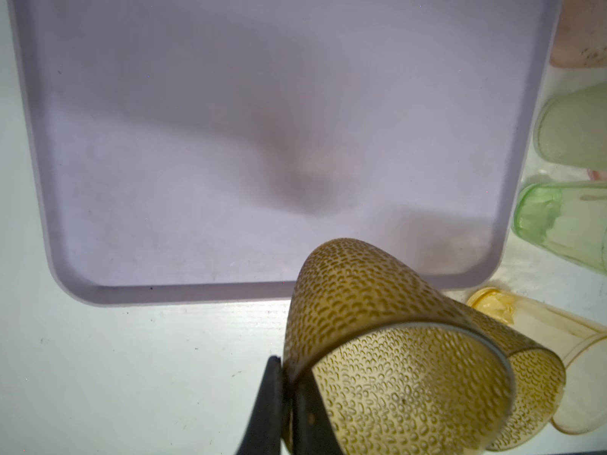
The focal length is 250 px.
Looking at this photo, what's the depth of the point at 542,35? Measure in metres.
Somewhere near 0.221 metres.
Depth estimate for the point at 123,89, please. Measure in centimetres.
Looks like 15.9 centimetres.
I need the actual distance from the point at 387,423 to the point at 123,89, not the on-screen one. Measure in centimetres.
About 22.8 centimetres.
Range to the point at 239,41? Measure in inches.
Approximately 6.7 inches.
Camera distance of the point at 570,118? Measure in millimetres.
About 222 millimetres from the camera.
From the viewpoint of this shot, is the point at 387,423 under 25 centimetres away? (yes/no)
yes
